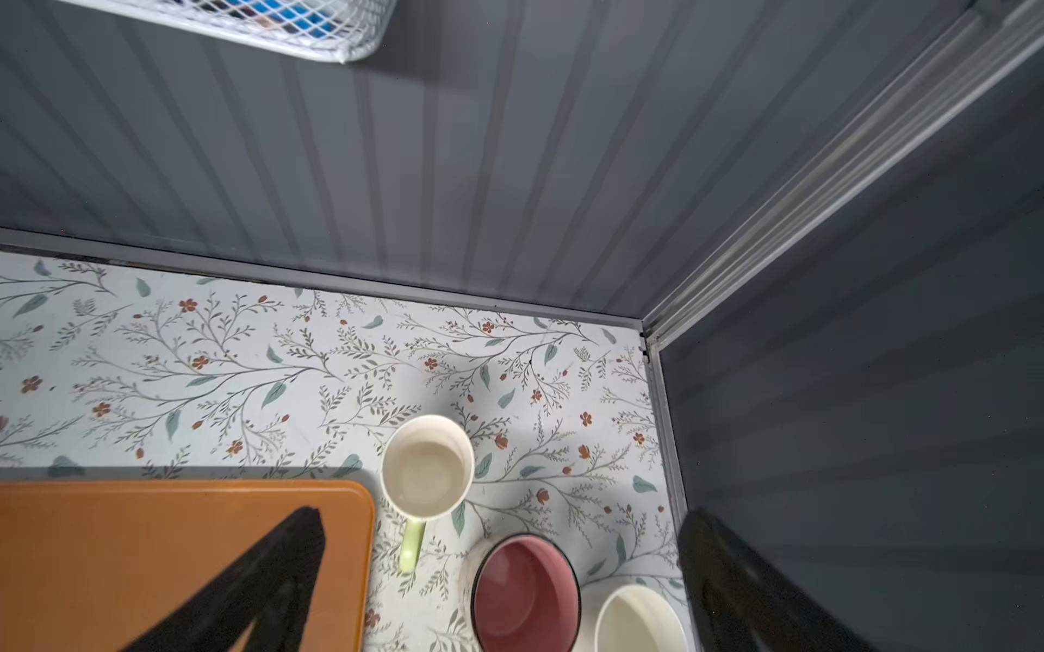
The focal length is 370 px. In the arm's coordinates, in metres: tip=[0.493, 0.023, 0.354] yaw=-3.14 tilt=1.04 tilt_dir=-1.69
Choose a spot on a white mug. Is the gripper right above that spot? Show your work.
White mug: at (641, 621)
Going straight down, the gripper lands at: (438, 556)
Gap right in the picture ≈ 0.197 m
Gap up in the picture ≈ -0.048 m
Picture right, in the arm's axes = (cos(yaw), sin(yaw)) = (cos(-3.14), sin(-3.14)) = (-1.000, -0.002)
Picture up, in the arm's axes = (-sin(yaw), cos(yaw)) = (0.002, -1.000)
Move = gap right × picture right + gap up × picture up = 0.197 × (-1.000, -0.002) + (-0.048) × (0.002, -1.000) = (-0.197, 0.048) m
Target = tip + move = (0.493, 0.023) + (-0.197, 0.048) = (0.296, 0.071) m
Length of the move = √((-0.197)² + 0.048²) = 0.203 m
Lined up (within 0.02 m)? 0.203 ≥ 0.02, so no
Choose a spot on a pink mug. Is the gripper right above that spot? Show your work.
Pink mug: at (525, 592)
Going straight down, the gripper lands at: (438, 556)
Gap right in the picture ≈ 0.091 m
Gap up in the picture ≈ -0.028 m
Picture right, in the arm's axes = (cos(yaw), sin(yaw)) = (cos(-3.14), sin(-3.14)) = (-1.000, -0.002)
Picture up, in the arm's axes = (-sin(yaw), cos(yaw)) = (0.002, -1.000)
Move = gap right × picture right + gap up × picture up = 0.091 × (-1.000, -0.002) + (-0.028) × (0.002, -1.000) = (-0.091, 0.028) m
Target = tip + move = (0.493, 0.023) + (-0.091, 0.028) = (0.402, 0.051) m
Length of the move = √((-0.091)² + 0.028²) = 0.095 m
Lined up (within 0.02 m)? 0.095 ≥ 0.02, so no
